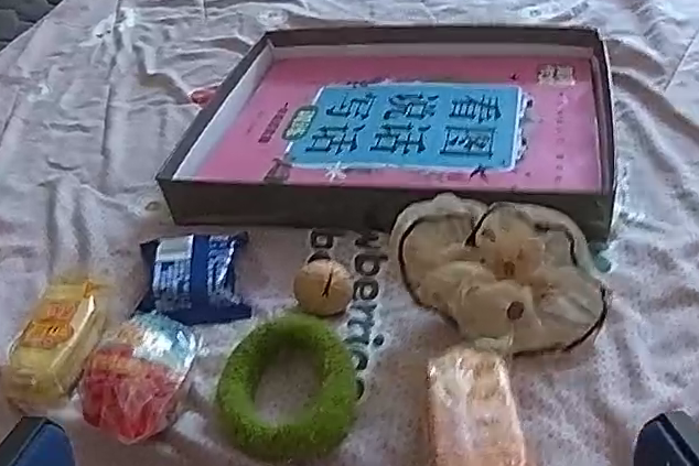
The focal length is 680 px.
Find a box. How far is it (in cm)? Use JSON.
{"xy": [331, 128], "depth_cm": 52.7}
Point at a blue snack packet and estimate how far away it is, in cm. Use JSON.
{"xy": [190, 272], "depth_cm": 39.7}
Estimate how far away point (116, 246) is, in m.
0.45
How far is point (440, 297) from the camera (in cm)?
32.6
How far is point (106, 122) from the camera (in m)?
0.60
